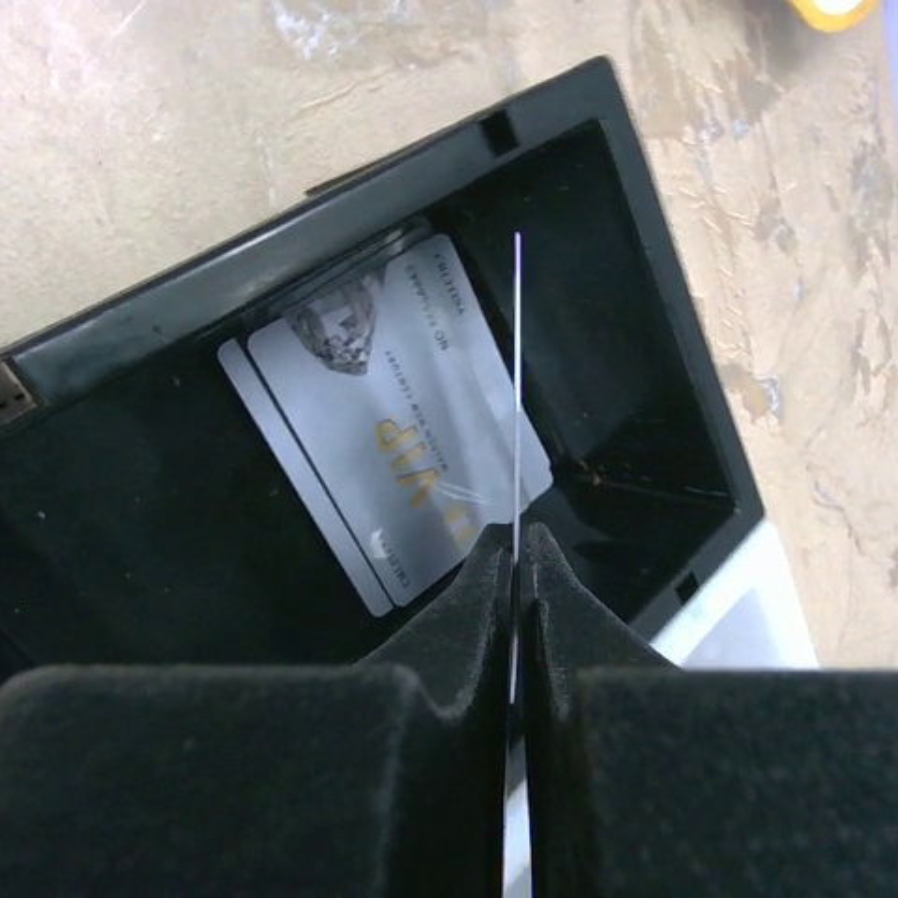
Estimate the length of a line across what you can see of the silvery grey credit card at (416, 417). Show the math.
True span ≈ 6.9 cm
Endpoints: (294, 486), (503, 369)
Span in the image = sqrt((503 - 294)^2 + (486 - 369)^2) = 240 px
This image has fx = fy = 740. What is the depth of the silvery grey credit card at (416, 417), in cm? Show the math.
Depth = focal length * true span / span in the image = 740 * 6.9 / 240 = 21.3 cm
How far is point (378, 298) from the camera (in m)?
0.193
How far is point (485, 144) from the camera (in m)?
0.130
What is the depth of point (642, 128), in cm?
25.7
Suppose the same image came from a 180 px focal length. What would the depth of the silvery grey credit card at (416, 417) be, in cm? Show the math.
Depth = focal length * true span / span in the image = 180 * 6.9 / 240 = 5.2 cm
